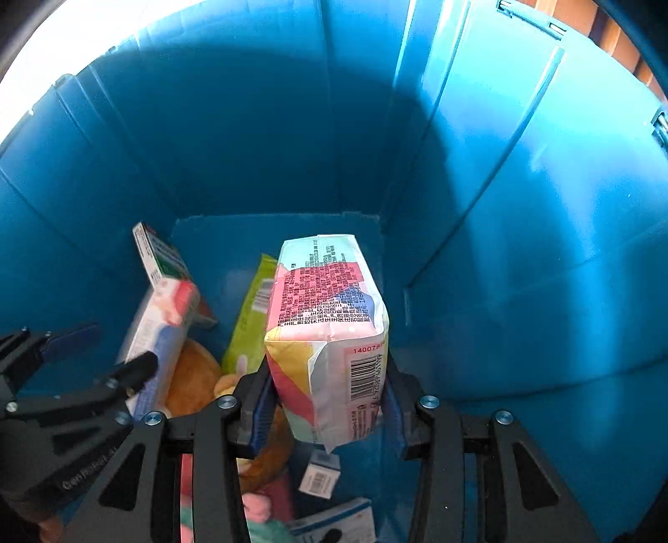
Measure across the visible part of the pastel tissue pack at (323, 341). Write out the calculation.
True size ≈ 4.1 cm
Edge pixels: (264, 340), (387, 343)
Size in the image = √((387 - 264)² + (343 - 340)²) = 123 px
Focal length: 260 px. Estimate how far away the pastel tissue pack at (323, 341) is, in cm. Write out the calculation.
Depth = focal length · true size / size in the image = 260 · 4.1 / 123 = 8.7 cm
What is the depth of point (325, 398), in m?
0.091
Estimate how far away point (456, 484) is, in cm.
4.2
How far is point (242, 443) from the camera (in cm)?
6.2
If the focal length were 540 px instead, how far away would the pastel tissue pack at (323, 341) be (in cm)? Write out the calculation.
Depth = focal length · true size / size in the image = 540 · 4.1 / 123 = 18.0 cm
